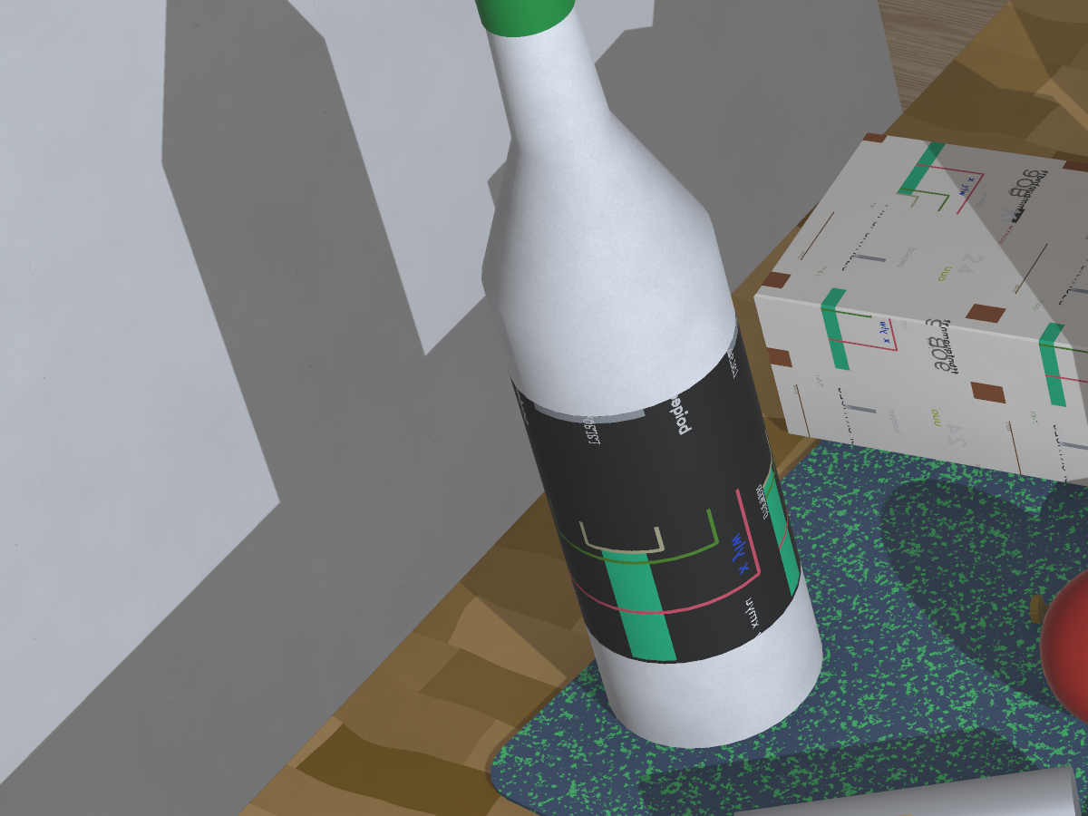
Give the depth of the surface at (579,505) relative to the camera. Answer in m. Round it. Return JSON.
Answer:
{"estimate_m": 1.6}
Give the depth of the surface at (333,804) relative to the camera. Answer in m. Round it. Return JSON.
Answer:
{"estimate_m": 1.6}
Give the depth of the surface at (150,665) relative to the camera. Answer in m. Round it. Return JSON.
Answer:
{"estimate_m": 1.8}
